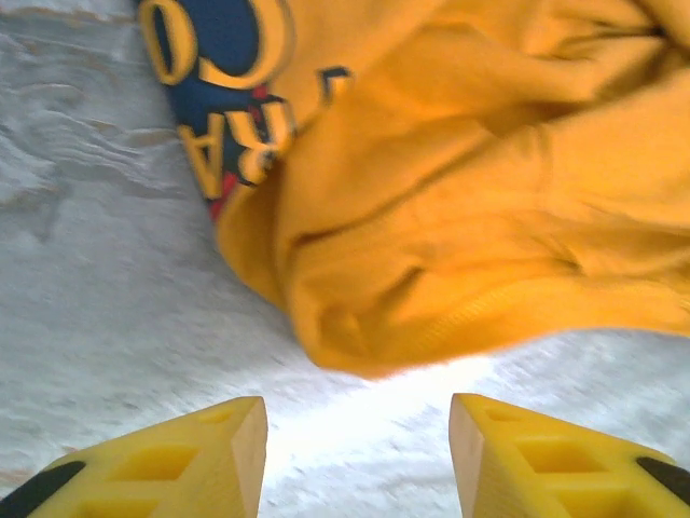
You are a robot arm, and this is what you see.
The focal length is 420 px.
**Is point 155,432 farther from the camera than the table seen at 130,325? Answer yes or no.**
No.

